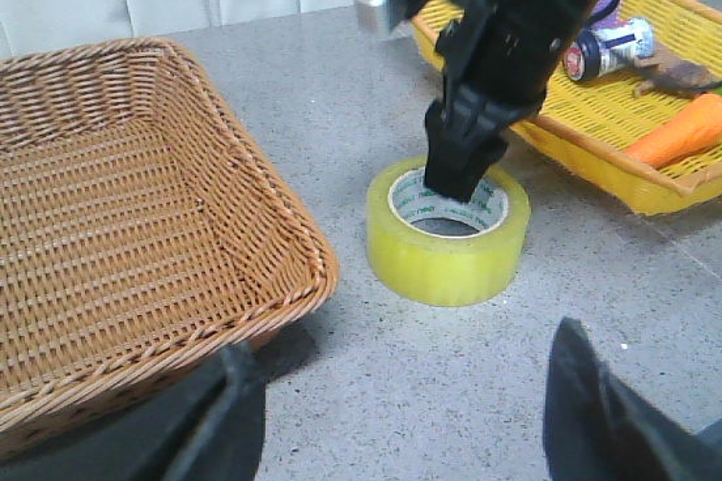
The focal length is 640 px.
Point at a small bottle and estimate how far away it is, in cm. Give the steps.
Pixel: (603, 50)
Edges: (601, 28), (616, 70)
Size in the image = sqrt((616 - 601)**2 + (70 - 28)**2) = 45 px
True size ~ 4.3 cm
Depth = focal length * true size / size in the image = 640 * 4.3 / 45 = 61.2 cm
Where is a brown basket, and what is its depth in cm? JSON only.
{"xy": [158, 246], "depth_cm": 43.4}
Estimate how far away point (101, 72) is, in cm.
52.0
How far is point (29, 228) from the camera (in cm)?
43.8
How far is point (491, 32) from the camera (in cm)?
35.4
